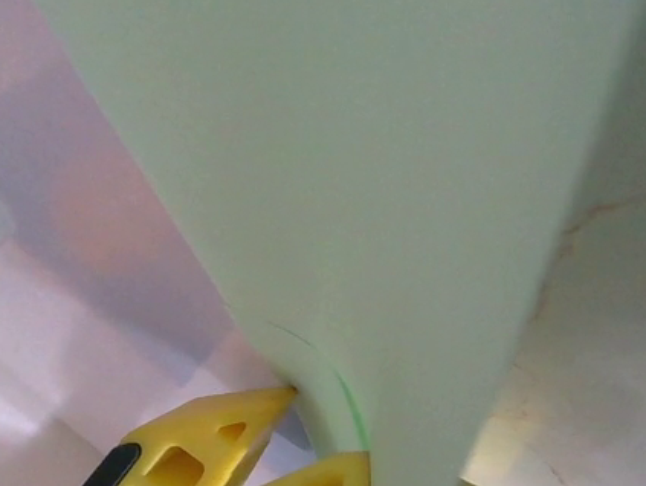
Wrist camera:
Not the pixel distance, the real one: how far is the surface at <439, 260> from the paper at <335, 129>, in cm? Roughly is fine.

2 centimeters

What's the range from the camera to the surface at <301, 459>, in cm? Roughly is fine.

20 centimeters

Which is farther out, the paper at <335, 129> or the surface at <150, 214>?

the surface at <150, 214>

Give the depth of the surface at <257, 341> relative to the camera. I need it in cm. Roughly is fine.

15 centimeters

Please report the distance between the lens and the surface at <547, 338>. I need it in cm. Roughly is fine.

8 centimeters

